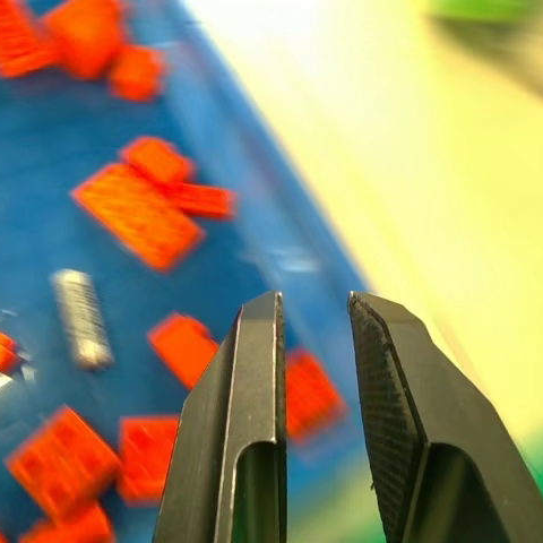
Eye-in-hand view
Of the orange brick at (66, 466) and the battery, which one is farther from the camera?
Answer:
The battery is further away.
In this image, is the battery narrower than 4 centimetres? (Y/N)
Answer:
Y.
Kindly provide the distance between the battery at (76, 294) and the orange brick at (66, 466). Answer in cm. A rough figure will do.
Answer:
8 centimetres or so.
